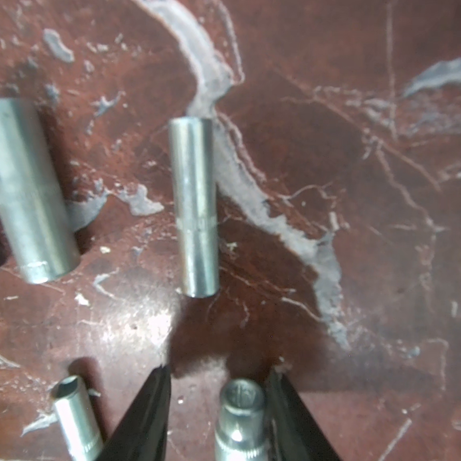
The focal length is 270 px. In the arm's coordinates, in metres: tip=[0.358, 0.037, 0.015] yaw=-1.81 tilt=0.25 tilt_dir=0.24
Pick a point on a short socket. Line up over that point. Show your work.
Short socket: pixel (241, 406)
Where the gripper would land: (218, 371)
Gap right in the picture ≈ 0.010 m
Gap up in the picture ≈ -0.006 m
Picture right, in the arm's axes = (cos(yaw), sin(yaw)) = (cos(-1.81), sin(-1.81)) = (-0.237, -0.972)
Picture up, in the arm's axes = (-sin(yaw), cos(yaw)) = (0.972, -0.237)
Move = gap right × picture right + gap up × picture up = 0.010 × (-0.237, -0.972) + (-0.006) × (0.972, -0.237) = (-0.008, -0.008) m
New position = tip + move = (0.358, 0.037) + (-0.008, -0.008) = (0.350, 0.029) m
Distance to move = √((-0.008)² + (-0.008)²) = 0.011 m
Lined up to begin with (within 0.02 m)? 0.011 < 0.02, so yes
